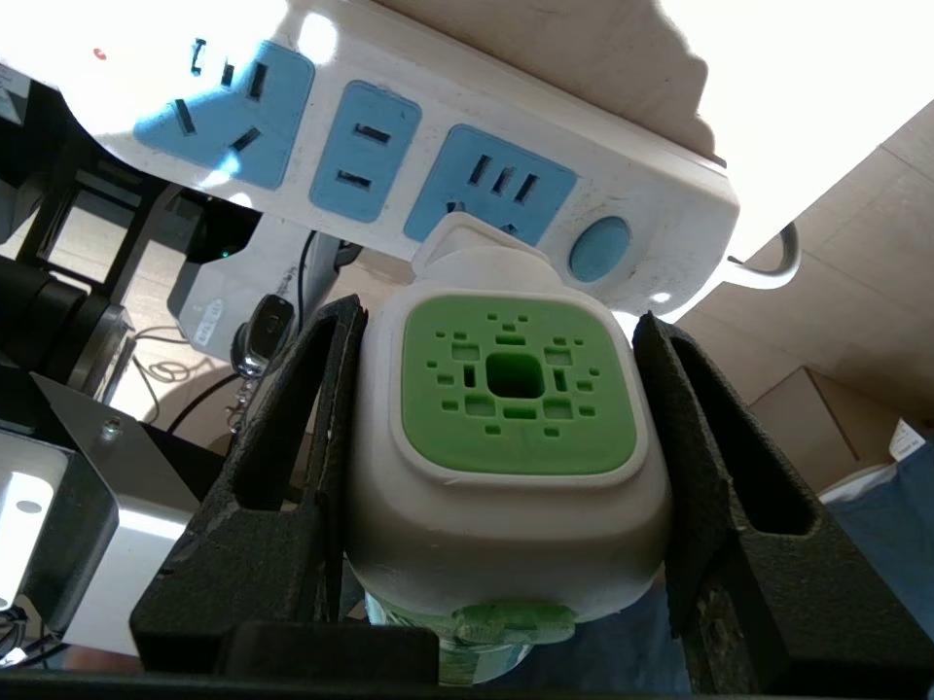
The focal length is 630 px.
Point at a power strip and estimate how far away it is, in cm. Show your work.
Location: (305, 108)
Opposite edges: (99, 34), (726, 244)
Span in pixels = √((726 − 99)² + (244 − 34)²) = 661 px
Real span ≈ 16.5 cm
Distance from the camera = focal length × real span / span in pixels = 630 × 16.5 / 661 = 15.7 cm
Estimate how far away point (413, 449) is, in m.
0.090
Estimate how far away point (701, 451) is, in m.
0.091
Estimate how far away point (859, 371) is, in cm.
124.5
